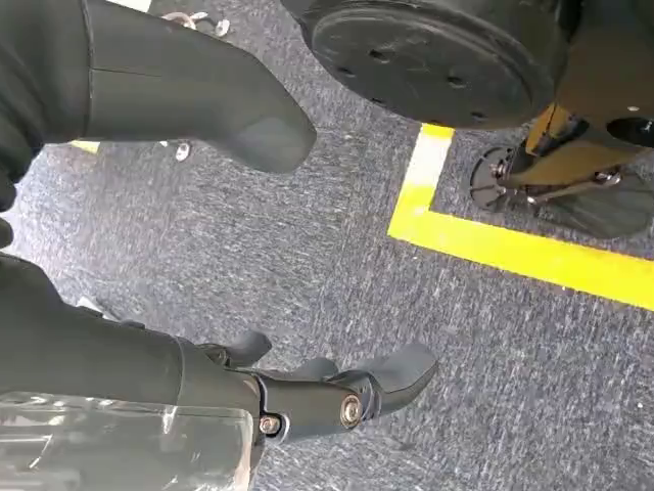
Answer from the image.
<question>Depth ordering question: the surface at (533, 458) in front of the surface at (551, 137) relative to the camera?</question>
<answer>nope</answer>
<question>What is the true 3D distance from the surface at (551, 137) to the surface at (213, 257)?</question>
<answer>0.805 m</answer>
<question>Give me the depth of the surface at (609, 345).</question>
<answer>0.579 m</answer>
<question>What is the range offset of the surface at (408, 455) behind the surface at (607, 252)?</question>
<answer>0.094 m</answer>
<question>What depth would a depth sensor at the camera report for the surface at (354, 321)?</question>
<answer>0.796 m</answer>
<question>Can you tell how far the surface at (213, 257) is from the camera?</question>
<answer>1.035 m</answer>
